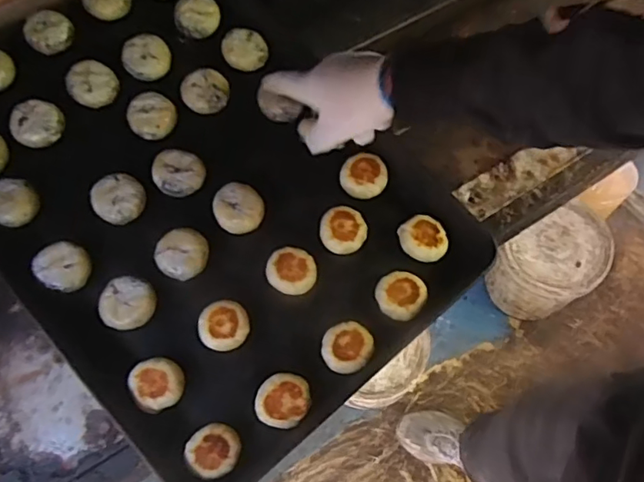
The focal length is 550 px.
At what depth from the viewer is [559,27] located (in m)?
0.421

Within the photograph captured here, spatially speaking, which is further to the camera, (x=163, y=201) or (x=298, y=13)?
(x=298, y=13)

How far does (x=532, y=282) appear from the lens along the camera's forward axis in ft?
3.815

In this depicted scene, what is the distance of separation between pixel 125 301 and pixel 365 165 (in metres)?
0.287

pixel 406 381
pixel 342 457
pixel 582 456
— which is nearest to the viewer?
pixel 582 456

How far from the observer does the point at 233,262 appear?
59.3 centimetres

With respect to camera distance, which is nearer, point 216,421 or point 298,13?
point 216,421

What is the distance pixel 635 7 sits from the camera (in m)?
0.379

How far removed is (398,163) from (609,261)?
31.76 inches

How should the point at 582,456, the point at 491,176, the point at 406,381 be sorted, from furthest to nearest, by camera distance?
the point at 406,381, the point at 491,176, the point at 582,456

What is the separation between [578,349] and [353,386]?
1.004m

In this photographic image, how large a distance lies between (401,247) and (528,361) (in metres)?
0.879

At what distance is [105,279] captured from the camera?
22.62 inches

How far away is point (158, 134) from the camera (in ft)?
2.084

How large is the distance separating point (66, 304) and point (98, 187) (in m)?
0.125

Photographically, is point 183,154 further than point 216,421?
Yes

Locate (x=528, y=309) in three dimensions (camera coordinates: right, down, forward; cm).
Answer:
(50.1, 16.7, 128.7)

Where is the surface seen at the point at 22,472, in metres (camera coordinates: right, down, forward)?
(-0.286, 0.224, 0.530)

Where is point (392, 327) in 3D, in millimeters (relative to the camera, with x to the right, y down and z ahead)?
(74, 90, 559)

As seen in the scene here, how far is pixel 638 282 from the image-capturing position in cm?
137.7

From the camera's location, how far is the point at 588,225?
1207 millimetres

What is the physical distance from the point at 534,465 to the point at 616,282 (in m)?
0.979

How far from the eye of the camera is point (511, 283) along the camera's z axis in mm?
1231
